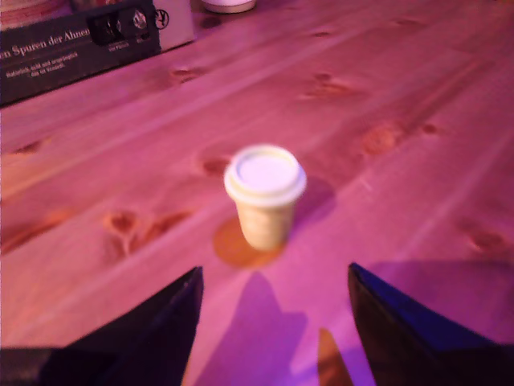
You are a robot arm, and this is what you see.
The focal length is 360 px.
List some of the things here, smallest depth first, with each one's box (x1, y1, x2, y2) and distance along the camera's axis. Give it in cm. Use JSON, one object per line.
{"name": "small white cup", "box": [224, 145, 307, 250], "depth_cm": 15.5}
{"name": "black cardboard box", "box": [0, 0, 194, 105], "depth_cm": 29.2}

